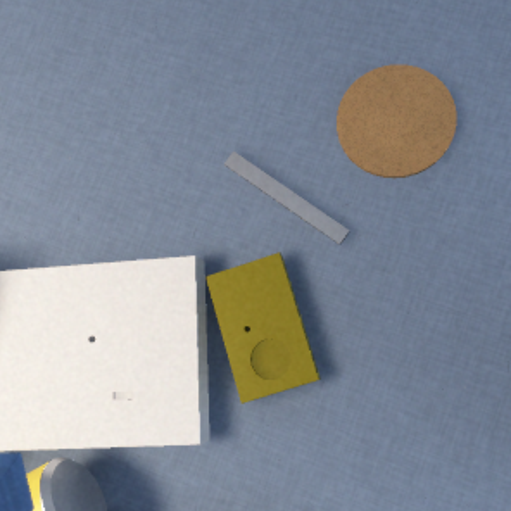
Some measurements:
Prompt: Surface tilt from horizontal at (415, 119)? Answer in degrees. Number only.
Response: 0

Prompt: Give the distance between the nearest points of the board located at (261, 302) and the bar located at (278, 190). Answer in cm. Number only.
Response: 3.1

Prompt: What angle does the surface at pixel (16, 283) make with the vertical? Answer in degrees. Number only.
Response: 90

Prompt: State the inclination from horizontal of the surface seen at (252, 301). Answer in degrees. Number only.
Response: 0

